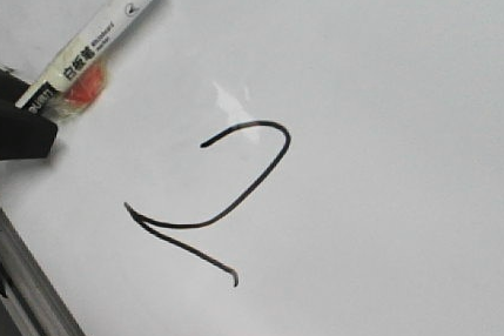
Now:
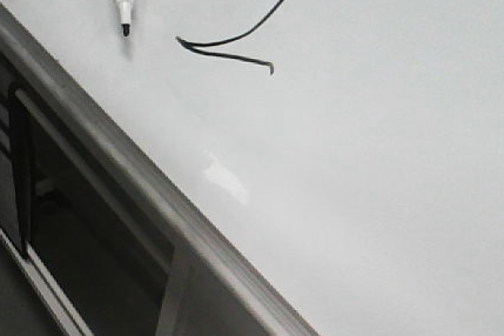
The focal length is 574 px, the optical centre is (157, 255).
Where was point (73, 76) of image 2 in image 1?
[11, 221]
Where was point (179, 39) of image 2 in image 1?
[127, 207]
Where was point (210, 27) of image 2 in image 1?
[165, 201]
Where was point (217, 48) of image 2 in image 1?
[173, 233]
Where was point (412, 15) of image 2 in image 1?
[413, 254]
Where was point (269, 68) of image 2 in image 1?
[233, 278]
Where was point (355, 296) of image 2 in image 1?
out of view
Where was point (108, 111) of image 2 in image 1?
[50, 277]
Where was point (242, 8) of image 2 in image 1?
[203, 186]
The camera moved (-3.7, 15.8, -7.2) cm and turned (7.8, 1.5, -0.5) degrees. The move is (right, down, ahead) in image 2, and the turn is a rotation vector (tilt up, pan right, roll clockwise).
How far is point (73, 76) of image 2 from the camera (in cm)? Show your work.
Same point in image 1: (11, 221)
Lens distortion: small
Without the rotation = (11, 221) rotated by (-7.8, -1.5, 0.5) degrees = (-5, 298)
Disparity in y = 298 - 76 = 222 px
Pixels from centre = 298 - 255 = 43 px
Depth = (focal length * move down - pixels from centre * move ahead) / disparity = (574 * 15.8 - 43 * (-7.2)) / 222 = (9069.2 - (-309.6)) / 222 = 9378.8 / 222 = 42.2 cm
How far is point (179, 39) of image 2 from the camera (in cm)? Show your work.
Same point in image 1: (127, 207)
Lens distortion: small
Without the rotation = (127, 207) rotated by (-7.8, -1.5, 0.5) degrees = (112, 285)
Disparity in y = 285 - 39 = 246 px
Pixels from centre = 285 - 255 = 30 px
Depth = (focal length * move down - pixels from centre * move ahead) / disparity = (574 * 15.8 - 30 * (-7.2)) / 246 = (9069.2 - (-216)) / 246 = 9285.2 / 246 = 37.7 cm
